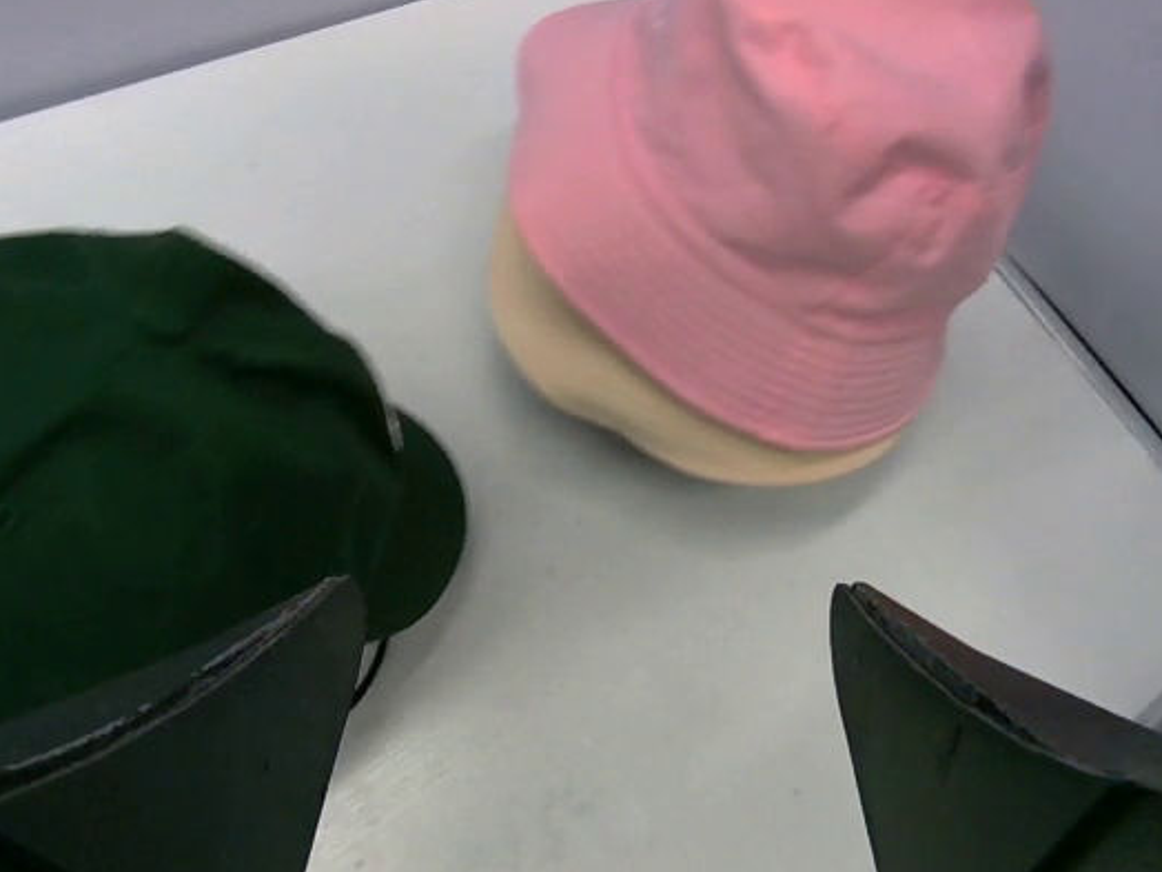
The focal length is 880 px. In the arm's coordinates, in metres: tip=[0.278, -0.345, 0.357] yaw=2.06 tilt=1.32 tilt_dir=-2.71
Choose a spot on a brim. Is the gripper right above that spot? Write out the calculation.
Brim: pixel (420, 562)
Spot straight below the gripper: (485, 791)
Error right in the picture ≈ -0.043 m
Error up in the picture ≈ 0.092 m
Picture right, in the arm's axes = (cos(yaw), sin(yaw)) = (cos(2.06), sin(2.06)) = (-0.470, 0.883)
Picture up, in the arm's axes = (-sin(yaw), cos(yaw)) = (-0.883, -0.470)
Move = error right × picture right + error up × picture up = -0.043 × (-0.470, 0.883) + 0.092 × (-0.883, -0.470) = (-0.061, -0.081) m
New position = tip + move = (0.278, -0.345) + (-0.061, -0.081) = (0.217, -0.426) m
Distance to move = √((-0.061)² + (-0.081)²) = 0.101 m
Lined up (within 0.02 m)? 0.101 ≥ 0.02, so no
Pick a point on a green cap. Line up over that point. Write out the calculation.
Green cap: pixel (158, 451)
Spot straight below the gripper: (485, 791)
Error right in the picture ≈ -0.110 m
Error up in the picture ≈ 0.062 m
Picture right, in the arm's axes = (cos(yaw), sin(yaw)) = (cos(2.06), sin(2.06)) = (-0.470, 0.883)
Picture up, in the arm's axes = (-sin(yaw), cos(yaw)) = (-0.883, -0.470)
Move = error right × picture right + error up × picture up = -0.110 × (-0.470, 0.883) + 0.062 × (-0.883, -0.470) = (-0.003, -0.126) m
New position = tip + move = (0.278, -0.345) + (-0.003, -0.126) = (0.275, -0.471) m
Distance to move = √((-0.003)² + (-0.126)²) = 0.126 m
Lined up before the move (within 0.02 m)? 0.126 ≥ 0.02, so no
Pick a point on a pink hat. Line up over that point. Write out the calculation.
Pink hat: pixel (775, 158)
Spot straight below the gripper: (485, 791)
Error right in the picture ≈ 0.075 m
Error up in the picture ≈ 0.203 m
Picture right, in the arm's axes = (cos(yaw), sin(yaw)) = (cos(2.06), sin(2.06)) = (-0.470, 0.883)
Picture up, in the arm's axes = (-sin(yaw), cos(yaw)) = (-0.883, -0.470)
Move = error right × picture right + error up × picture up = 0.075 × (-0.470, 0.883) + 0.203 × (-0.883, -0.470) = (-0.214, -0.029) m
New position = tip + move = (0.278, -0.345) + (-0.214, -0.029) = (0.064, -0.374) m
Distance to move = √((-0.214)² + (-0.029)²) = 0.216 m
Lined up before the move (within 0.02 m)? 0.216 ≥ 0.02, so no
